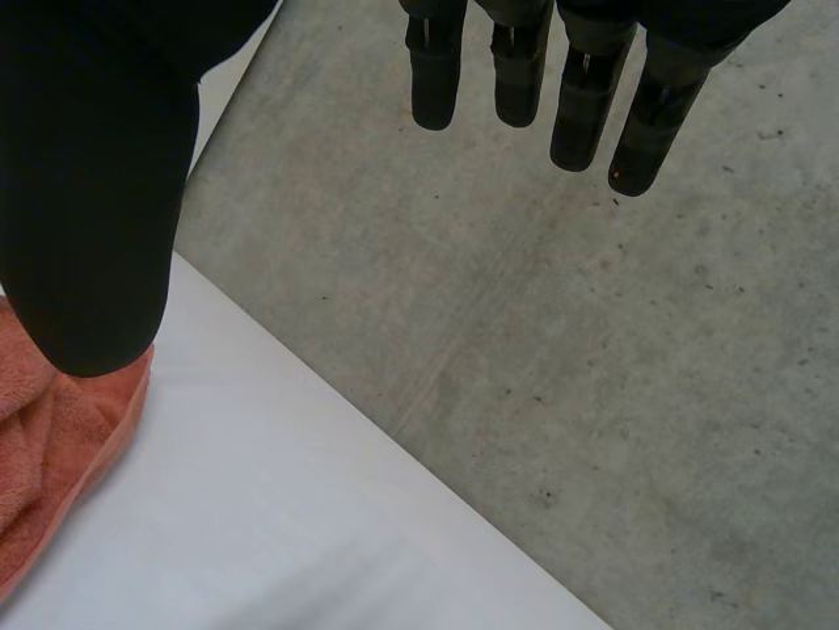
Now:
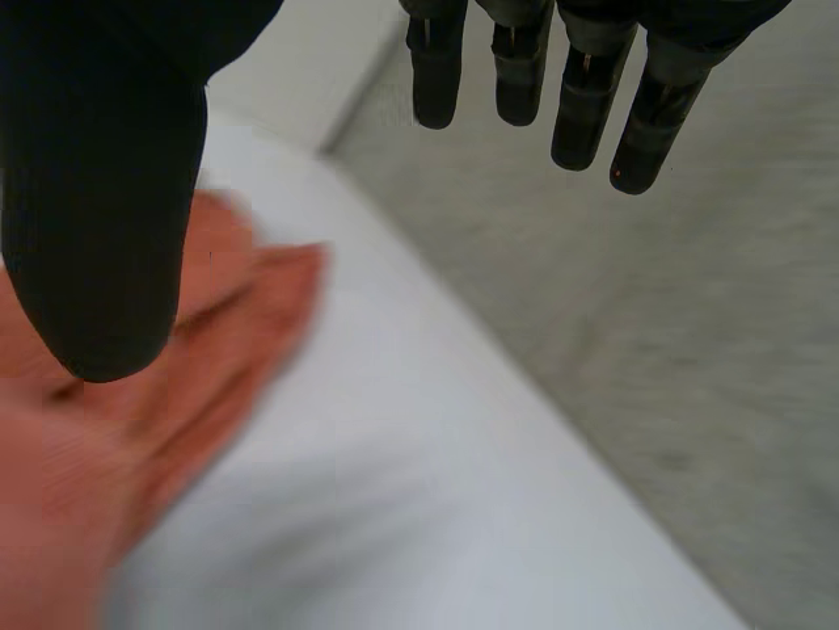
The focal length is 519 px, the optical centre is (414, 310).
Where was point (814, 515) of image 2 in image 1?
[669, 525]
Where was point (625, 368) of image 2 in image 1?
[487, 416]
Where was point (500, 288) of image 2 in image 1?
[358, 355]
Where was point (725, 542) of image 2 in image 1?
[603, 571]
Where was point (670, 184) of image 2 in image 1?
[498, 238]
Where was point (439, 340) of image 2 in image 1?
[298, 419]
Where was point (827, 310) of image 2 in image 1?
[644, 335]
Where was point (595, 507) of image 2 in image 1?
[477, 565]
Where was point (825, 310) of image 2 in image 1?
[642, 336]
